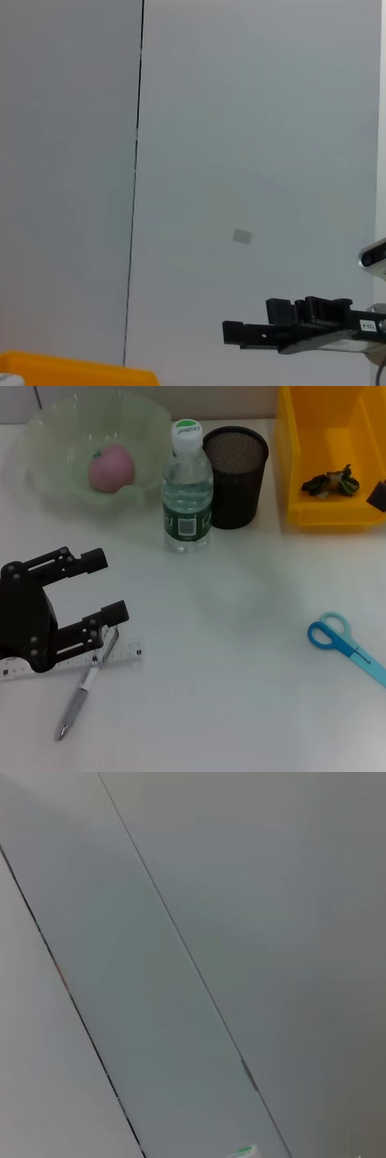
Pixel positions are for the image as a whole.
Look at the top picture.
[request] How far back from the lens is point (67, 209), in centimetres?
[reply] 77.7 cm
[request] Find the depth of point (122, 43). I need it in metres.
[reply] 0.912 m
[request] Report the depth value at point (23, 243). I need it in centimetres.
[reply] 69.1 cm
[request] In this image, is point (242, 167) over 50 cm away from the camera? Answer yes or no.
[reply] yes
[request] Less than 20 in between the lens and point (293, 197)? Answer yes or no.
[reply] no
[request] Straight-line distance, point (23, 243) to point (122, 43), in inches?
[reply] 15.5 in
